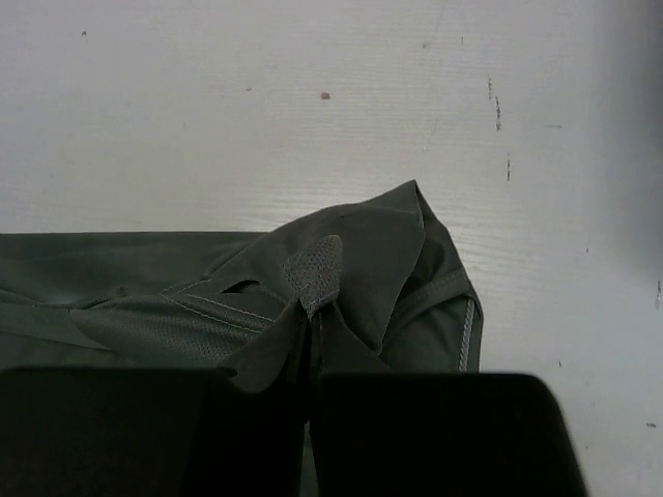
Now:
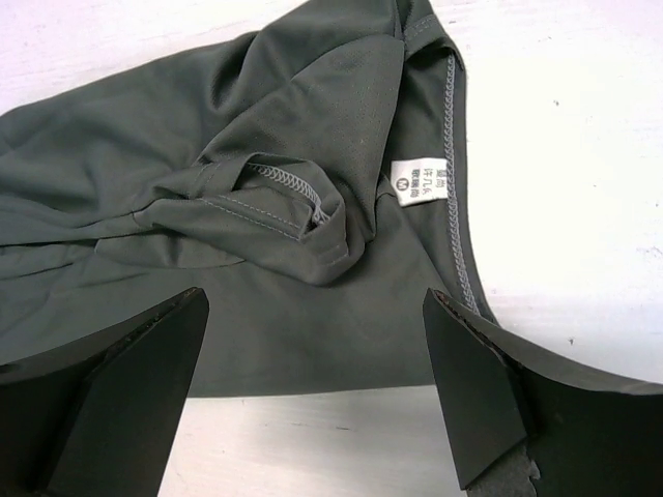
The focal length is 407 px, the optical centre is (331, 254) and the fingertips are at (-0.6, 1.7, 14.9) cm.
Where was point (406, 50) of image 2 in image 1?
[433, 297]
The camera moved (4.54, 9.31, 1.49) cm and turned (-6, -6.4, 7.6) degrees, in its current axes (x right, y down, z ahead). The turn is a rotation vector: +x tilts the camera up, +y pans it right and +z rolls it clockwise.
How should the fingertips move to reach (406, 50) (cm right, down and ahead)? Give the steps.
Same point in image 1: (433, 297)
Lens distortion: small
With the camera's turn undone = (433, 297) rotated by (6, 6.4, -7.6) degrees = (484, 238)
Disparity in y = 238 - 50 = 188 px
Pixels from centre = 238 - 254 = -16 px
Depth = (focal length * move down - pixels from centre * move ahead) / disparity = (407 * 9.31 - (-16) * 1.49) / 188 = (3789.17 - (-23.84)) / 188 = 3813.01 / 188 = 20.3 cm
Right of the camera = (x - centre x) * depth / focal length = (406 - 331) * 20.3 / 407 = 3.7 cm
Down from the camera = (y - centre y) * depth / focal length = (50 - 254) * 20.3 / 407 = -10.2 cm
From the fingertips = (right, down, depth) - fingertips = (3.7, -10.2, 20.3) - (-0.6, 1.7, 14.9) = (4.3, -11.9, 5.4) cm
Is that point where the fingertips would close? no
